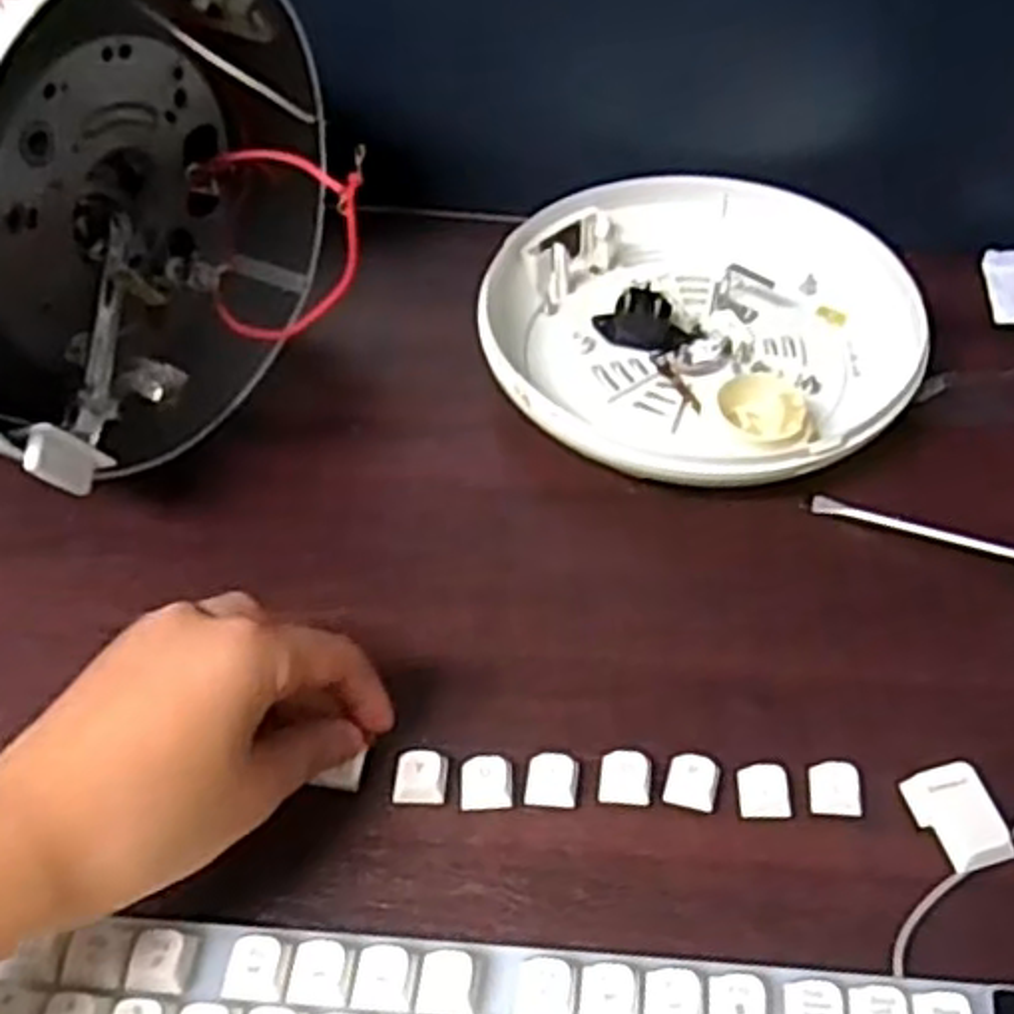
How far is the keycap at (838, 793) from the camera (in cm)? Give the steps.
Edge pixels: (835, 760), (835, 817)
Physical size ≈ 2.0 cm
Size in the image = 817 − 760 = 57 px
Focal length ≈ 1140 px
Depth = focal length × physical size / size in the image = 1140 × 2.0 / 57 = 40.0 cm
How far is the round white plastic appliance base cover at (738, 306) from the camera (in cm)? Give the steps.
Edge pixels: (477, 332), (930, 332)
Physical size ≈ 21.5 cm
Size in the image = 930 − 477 = 453 px
Depth = focal length × physical size / size in the image = 1140 × 21.5 / 453 = 54.1 cm
